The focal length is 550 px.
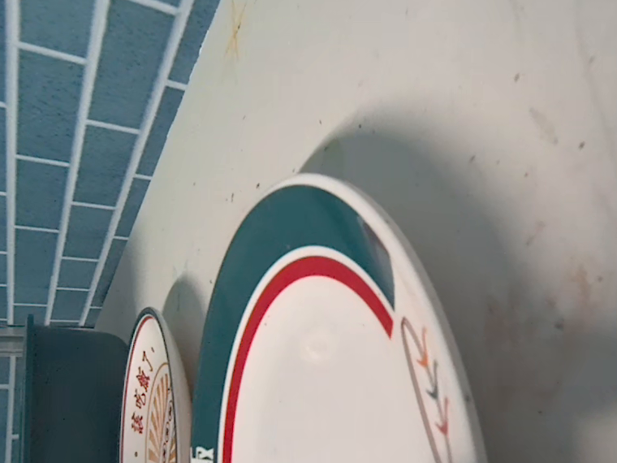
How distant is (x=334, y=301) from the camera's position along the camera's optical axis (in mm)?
153

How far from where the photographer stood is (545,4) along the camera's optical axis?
106 mm

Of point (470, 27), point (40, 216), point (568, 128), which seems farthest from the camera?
point (40, 216)

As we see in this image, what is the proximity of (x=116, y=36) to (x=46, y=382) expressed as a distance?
22.5 centimetres

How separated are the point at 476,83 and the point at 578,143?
0.034 metres

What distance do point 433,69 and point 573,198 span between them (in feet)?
0.188

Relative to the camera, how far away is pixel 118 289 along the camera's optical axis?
0.609m

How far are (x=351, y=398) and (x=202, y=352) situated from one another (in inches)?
4.10

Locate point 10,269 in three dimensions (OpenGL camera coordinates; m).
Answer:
(-0.315, -0.048, -0.685)

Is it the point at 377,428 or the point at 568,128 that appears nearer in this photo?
the point at 568,128

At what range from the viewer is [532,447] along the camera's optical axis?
0.092 m

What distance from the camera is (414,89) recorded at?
0.475 feet

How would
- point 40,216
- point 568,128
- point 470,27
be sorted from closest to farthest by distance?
point 568,128
point 470,27
point 40,216

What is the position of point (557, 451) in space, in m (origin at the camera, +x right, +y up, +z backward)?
(0.044, -0.036, -0.086)

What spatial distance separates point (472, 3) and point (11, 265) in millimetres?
654

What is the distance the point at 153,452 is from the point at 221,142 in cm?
19.4

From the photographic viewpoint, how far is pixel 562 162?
96 mm

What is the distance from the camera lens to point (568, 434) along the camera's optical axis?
8.5 cm

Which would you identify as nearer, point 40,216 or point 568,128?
point 568,128

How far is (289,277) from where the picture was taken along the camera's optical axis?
6.87 inches

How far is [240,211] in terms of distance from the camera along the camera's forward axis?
267 millimetres

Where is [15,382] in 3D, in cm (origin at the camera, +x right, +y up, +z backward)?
(-39.6, -20.6, -84.2)
